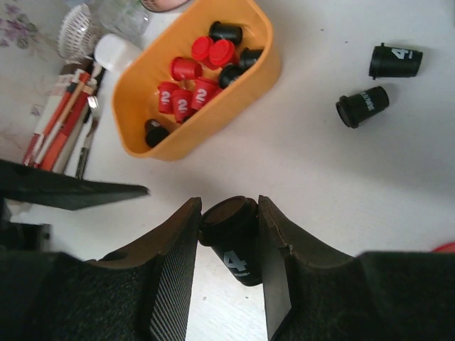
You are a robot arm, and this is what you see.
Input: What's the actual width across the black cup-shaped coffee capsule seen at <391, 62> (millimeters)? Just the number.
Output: 26
